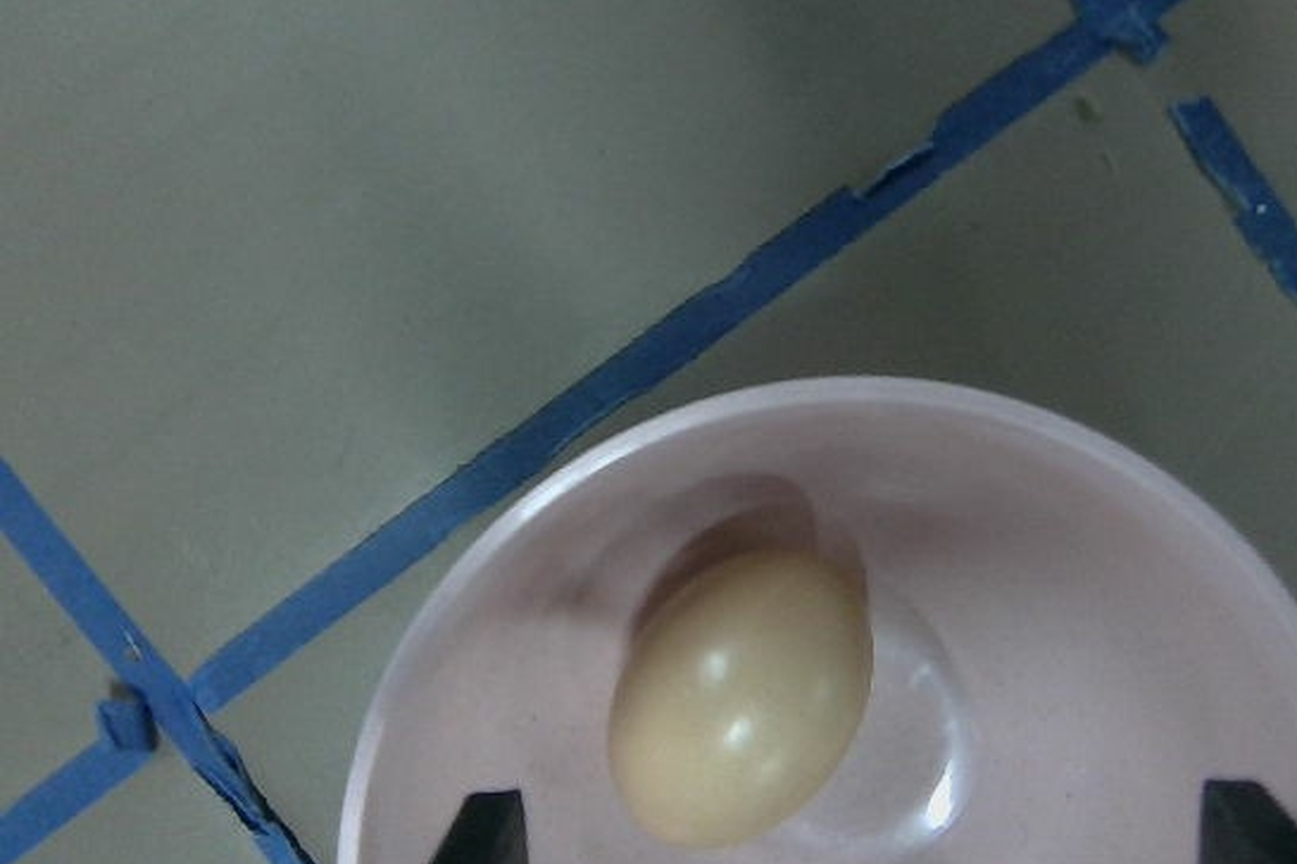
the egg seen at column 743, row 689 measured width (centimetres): 4
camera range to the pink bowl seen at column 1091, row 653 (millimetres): 203
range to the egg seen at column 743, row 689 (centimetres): 19
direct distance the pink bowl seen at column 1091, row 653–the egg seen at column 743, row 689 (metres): 0.06
